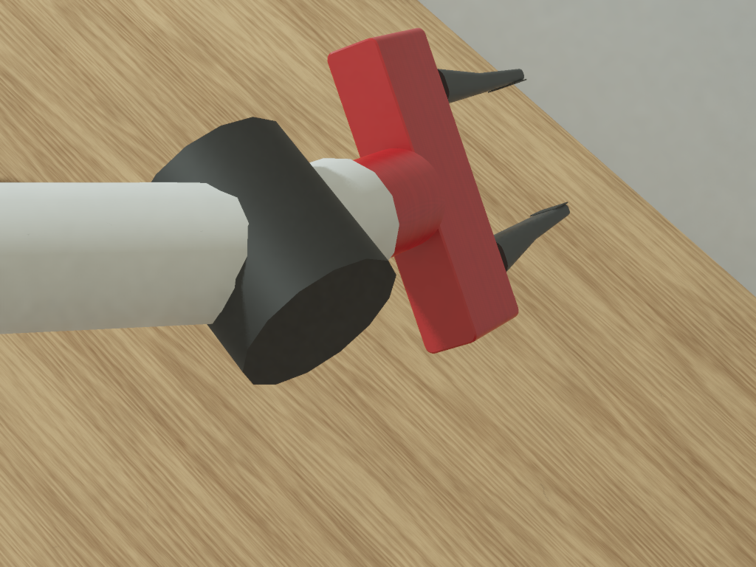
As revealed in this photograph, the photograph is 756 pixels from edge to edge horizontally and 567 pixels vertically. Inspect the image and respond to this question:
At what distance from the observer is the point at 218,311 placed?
802 millimetres

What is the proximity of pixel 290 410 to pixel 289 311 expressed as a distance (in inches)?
21.42

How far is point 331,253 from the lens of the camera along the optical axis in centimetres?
79.4

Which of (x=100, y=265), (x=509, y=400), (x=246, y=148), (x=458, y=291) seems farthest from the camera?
(x=509, y=400)

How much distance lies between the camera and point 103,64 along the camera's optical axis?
4.780ft

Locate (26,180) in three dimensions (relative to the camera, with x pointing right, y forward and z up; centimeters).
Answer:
(-23.8, 141.3, 7.0)

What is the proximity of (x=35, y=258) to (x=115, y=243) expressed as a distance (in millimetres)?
33

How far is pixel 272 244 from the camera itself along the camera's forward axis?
0.79m

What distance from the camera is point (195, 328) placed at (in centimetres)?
136.0

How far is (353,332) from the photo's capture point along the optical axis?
33.27 inches

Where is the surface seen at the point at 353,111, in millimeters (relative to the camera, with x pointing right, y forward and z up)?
(-11, 957, 79)

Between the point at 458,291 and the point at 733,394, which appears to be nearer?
the point at 458,291

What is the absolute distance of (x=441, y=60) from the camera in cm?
145.6

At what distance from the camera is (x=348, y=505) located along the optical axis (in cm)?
130.1

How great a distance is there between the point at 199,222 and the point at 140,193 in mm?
25

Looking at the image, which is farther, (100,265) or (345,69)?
(345,69)

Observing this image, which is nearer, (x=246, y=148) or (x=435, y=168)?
(x=246, y=148)

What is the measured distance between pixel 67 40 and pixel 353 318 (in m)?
0.69

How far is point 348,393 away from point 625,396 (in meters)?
0.18

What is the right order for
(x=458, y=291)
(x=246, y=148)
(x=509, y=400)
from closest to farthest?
(x=246, y=148)
(x=458, y=291)
(x=509, y=400)

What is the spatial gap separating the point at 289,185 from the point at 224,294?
0.167 ft

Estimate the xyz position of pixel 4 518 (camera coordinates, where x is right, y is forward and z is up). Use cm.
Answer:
(-23.3, 129.8, -14.7)

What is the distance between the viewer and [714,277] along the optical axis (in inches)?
54.11
